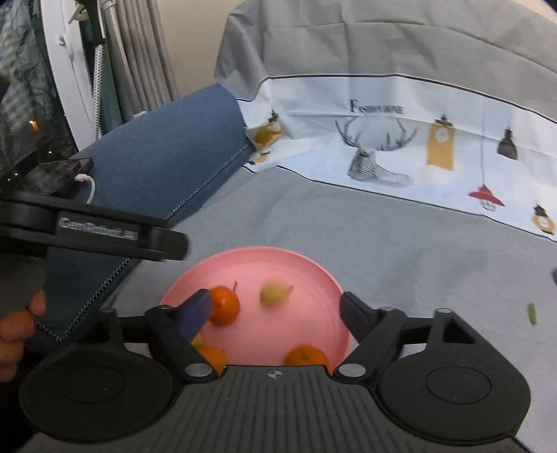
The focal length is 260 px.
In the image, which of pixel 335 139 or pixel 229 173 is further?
pixel 335 139

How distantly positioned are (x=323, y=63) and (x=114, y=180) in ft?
1.530

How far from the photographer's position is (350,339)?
0.690ft

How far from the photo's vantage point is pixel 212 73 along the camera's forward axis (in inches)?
31.18

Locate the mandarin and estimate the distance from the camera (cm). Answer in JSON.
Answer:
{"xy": [225, 305], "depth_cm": 24.9}

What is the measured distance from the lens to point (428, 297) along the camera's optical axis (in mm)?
253

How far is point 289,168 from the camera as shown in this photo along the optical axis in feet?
1.592

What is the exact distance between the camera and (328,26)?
0.421 m

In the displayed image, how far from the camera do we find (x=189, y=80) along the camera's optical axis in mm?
846

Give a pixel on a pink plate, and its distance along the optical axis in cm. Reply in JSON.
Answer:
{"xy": [264, 263], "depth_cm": 30.6}

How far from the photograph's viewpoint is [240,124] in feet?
1.649

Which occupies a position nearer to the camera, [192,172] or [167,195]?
[167,195]

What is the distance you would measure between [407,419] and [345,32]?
0.605 meters

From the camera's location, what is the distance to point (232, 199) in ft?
1.365

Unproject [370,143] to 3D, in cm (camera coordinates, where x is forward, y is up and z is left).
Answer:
(49.6, 18.8, -19.7)

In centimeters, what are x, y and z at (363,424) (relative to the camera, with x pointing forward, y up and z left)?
(3.9, -3.8, -1.7)

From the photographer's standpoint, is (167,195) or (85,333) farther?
(167,195)

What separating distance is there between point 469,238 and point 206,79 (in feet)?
3.089

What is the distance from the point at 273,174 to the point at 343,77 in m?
0.269

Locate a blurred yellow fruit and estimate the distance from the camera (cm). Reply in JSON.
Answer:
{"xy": [275, 293], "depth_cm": 27.7}
